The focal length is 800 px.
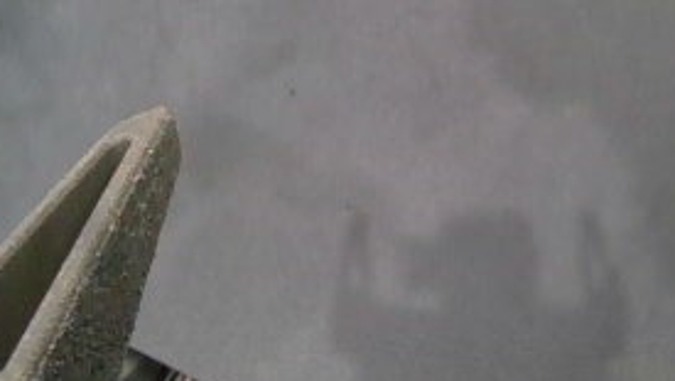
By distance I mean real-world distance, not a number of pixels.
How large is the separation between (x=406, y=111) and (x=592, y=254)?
10.5cm

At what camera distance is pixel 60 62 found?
1.284 ft

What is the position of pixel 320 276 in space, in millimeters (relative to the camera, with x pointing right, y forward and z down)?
(-7, 370, 39)

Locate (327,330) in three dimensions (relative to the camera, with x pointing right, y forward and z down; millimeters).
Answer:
(-4, 369, 64)

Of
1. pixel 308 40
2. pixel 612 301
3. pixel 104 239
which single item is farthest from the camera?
pixel 308 40

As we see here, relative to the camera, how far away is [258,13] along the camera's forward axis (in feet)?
1.23

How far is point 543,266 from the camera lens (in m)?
0.35

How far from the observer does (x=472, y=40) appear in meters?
0.36

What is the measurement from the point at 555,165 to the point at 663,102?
0.06 meters

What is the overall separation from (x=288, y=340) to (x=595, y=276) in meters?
0.14

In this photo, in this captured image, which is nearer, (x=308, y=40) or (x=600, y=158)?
(x=600, y=158)

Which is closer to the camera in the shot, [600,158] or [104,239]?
[104,239]

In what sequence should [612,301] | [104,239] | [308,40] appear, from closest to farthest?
[104,239] → [612,301] → [308,40]

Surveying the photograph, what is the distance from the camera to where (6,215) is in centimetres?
39.6

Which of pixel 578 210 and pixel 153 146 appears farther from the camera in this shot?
pixel 578 210

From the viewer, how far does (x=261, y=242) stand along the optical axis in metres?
0.37

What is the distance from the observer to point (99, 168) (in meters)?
0.11

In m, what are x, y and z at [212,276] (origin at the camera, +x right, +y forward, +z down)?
(-0.057, 0.378, 0.040)

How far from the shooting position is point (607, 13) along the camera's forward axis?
0.35 m

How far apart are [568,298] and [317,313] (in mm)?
113

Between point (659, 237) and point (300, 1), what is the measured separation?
19.5cm

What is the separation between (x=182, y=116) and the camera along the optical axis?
0.38 metres

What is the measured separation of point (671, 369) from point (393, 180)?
149 mm
